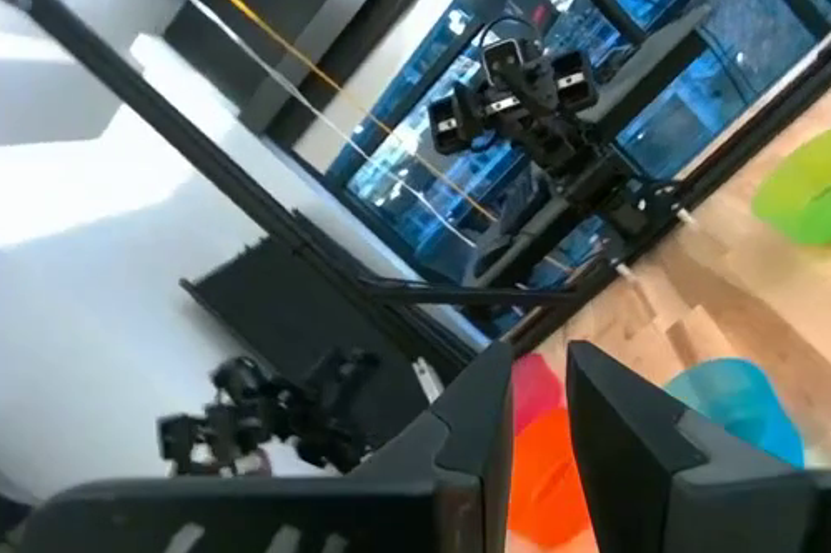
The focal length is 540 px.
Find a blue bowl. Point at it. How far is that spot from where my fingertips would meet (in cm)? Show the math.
Where the fingertips would meet: at (547, 364), depth ≈ 10.9 cm
Blue bowl: at (723, 387), depth ≈ 35.7 cm
Forward = object depth − fingertip depth = 35.7 − 10.9 = 24.8 cm
Right of the fingertips ≈ 14.1 cm
Down from the fingertips ≈ 5.7 cm
Straight-line distance = √(forward² + right² + down²) = √(24.8² + 14.1² + 5.7²) = 29.1 cm
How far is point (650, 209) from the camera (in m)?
0.75
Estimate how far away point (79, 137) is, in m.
3.10
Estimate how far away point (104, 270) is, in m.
2.77
